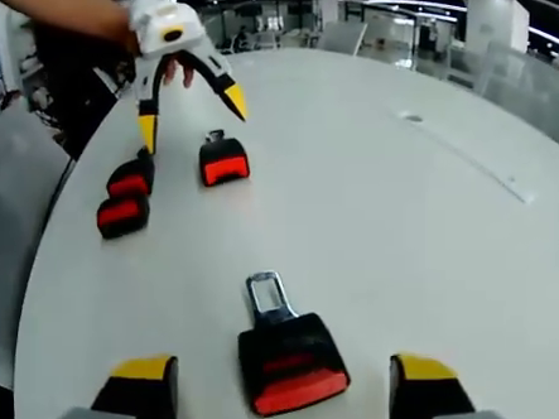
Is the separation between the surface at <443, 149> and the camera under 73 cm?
Yes.
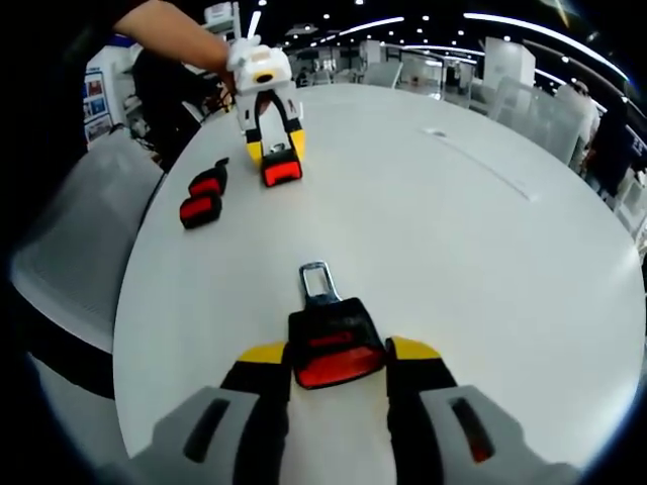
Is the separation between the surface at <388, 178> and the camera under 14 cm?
No.
